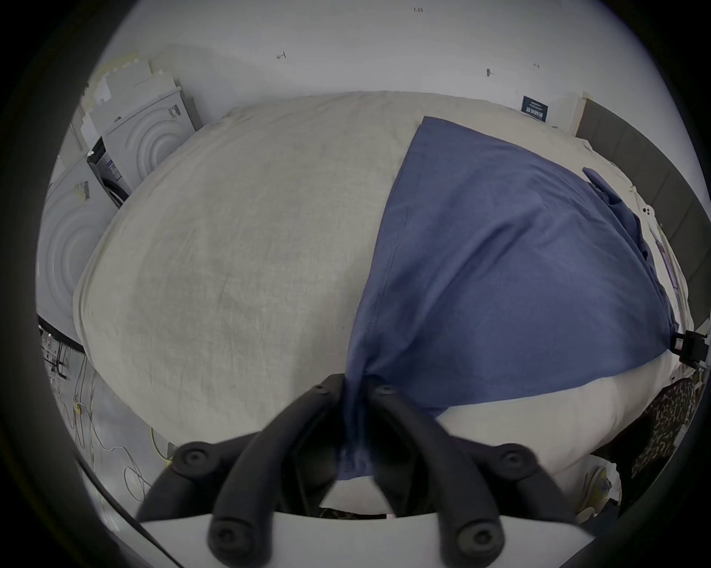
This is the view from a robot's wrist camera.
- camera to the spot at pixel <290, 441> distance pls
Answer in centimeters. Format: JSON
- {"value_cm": 5.3}
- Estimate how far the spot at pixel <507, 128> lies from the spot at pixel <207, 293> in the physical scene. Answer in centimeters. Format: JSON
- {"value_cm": 71.6}
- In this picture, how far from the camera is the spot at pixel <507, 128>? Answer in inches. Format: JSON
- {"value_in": 14.0}
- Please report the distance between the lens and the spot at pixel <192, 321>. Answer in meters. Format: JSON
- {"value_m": 0.144}
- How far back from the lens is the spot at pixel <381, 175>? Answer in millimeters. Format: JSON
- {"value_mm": 219}
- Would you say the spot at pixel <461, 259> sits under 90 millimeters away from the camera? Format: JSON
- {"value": false}
